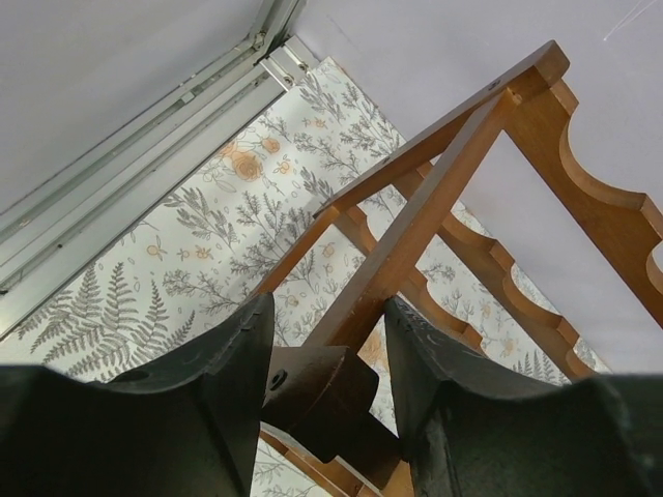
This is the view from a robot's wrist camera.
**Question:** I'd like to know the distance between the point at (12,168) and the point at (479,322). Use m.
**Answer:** 0.500 m.

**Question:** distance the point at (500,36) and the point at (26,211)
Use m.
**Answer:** 0.449 m.

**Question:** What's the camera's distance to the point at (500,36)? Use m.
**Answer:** 0.362 m.

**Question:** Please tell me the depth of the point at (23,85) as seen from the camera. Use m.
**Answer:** 0.243 m.

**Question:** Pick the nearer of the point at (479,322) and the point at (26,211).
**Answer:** The point at (26,211).

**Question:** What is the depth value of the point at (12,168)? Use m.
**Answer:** 0.306 m.

